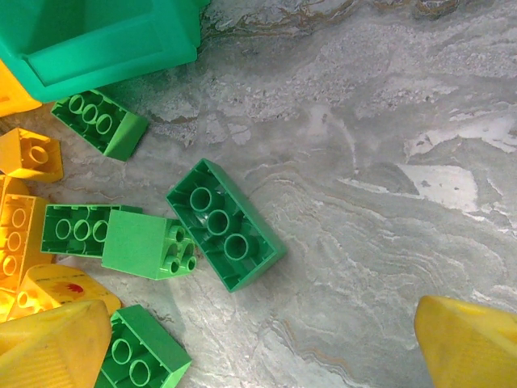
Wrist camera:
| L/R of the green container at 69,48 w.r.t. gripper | left |
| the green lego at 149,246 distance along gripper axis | 0.07 meters |
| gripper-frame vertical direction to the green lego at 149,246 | down |
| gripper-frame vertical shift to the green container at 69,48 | up by 0.07 meters |
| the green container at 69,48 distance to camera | 0.18 meters |
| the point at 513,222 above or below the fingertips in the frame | above |
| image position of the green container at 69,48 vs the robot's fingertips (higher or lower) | higher |
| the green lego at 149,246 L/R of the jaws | left |
